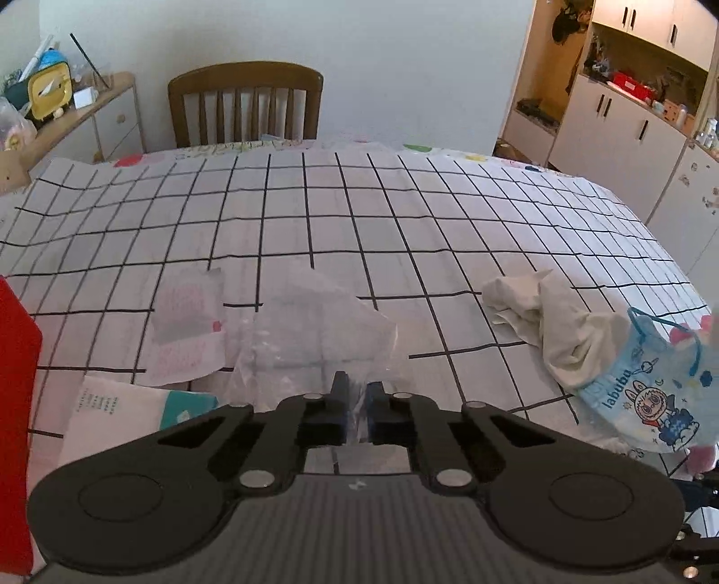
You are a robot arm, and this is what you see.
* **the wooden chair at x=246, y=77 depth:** 73.4 cm.
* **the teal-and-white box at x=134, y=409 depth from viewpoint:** 13.1 cm.
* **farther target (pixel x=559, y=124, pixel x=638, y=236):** Pixel x=559, y=124.
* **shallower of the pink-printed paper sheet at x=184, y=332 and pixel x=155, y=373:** Pixel x=155, y=373.
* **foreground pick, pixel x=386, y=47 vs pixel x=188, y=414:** Pixel x=188, y=414.
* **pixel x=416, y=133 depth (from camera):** 108.4 cm.
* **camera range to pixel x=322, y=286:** 17.0 cm.
